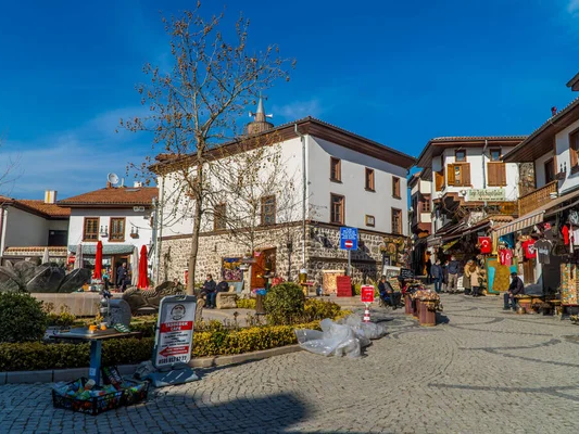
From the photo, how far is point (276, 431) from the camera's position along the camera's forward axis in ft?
16.0

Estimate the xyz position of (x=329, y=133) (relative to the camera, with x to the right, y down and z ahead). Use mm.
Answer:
(2198, -4539, 26107)

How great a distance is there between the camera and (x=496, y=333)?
38.4 ft

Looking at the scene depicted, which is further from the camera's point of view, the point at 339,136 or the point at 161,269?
the point at 161,269

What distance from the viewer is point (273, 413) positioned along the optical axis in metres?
5.47

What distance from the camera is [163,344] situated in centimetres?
682

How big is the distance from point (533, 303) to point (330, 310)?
25.7 feet

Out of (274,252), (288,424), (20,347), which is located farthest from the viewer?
(274,252)

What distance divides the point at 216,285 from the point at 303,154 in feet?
27.9

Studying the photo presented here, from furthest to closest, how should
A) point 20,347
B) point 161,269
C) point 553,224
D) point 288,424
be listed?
point 161,269, point 553,224, point 20,347, point 288,424

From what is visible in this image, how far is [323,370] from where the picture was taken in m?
7.80

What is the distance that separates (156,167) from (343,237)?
12.4m

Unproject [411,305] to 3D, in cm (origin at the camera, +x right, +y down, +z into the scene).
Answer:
(386, 281, 1511)

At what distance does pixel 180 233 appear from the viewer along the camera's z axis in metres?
31.3

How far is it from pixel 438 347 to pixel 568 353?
2.44 metres

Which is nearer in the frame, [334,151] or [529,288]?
[529,288]

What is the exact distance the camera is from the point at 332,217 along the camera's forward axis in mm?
26119

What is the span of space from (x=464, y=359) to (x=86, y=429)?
6415mm

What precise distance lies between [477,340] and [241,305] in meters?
9.82

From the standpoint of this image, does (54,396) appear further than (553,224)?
No

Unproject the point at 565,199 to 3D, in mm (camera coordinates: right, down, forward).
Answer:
(9251, -602, 15825)

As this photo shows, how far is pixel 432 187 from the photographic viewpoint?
35.0 m

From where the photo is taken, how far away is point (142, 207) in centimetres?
3952
